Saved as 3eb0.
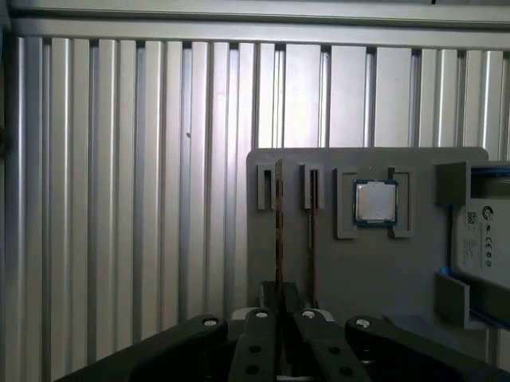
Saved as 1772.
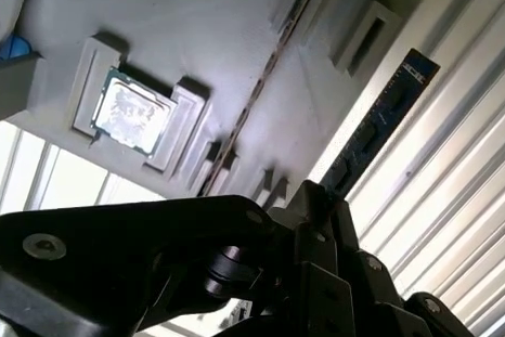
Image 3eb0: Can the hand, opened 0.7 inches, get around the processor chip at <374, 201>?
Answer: no
